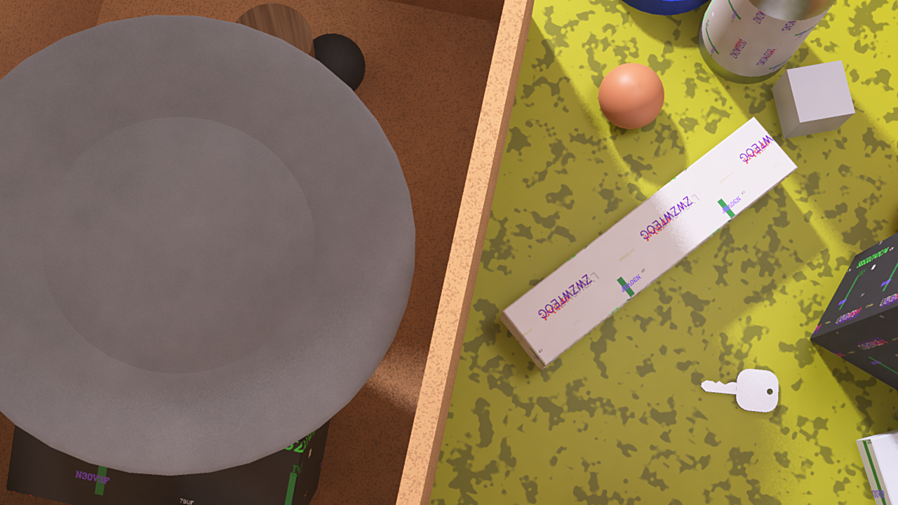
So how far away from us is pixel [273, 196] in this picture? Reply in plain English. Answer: From the viewpoint of this photo, pixel [273, 196] is 549 mm away.
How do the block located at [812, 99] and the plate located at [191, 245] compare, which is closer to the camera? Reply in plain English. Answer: Between the block located at [812, 99] and the plate located at [191, 245], the one closer to the camera is the plate.
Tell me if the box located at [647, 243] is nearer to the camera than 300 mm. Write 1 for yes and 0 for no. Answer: 0
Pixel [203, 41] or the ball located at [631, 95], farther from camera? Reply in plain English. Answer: Comparing how far pixel [203, 41] and the ball located at [631, 95] are from the camera, the farther is the ball located at [631, 95].
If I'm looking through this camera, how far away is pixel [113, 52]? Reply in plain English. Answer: Pixel [113, 52] has a depth from the camera of 503 mm.
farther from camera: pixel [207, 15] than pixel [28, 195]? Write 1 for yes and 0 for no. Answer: 1
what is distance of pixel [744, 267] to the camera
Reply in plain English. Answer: Pixel [744, 267] lies at roughly 739 mm from the camera.
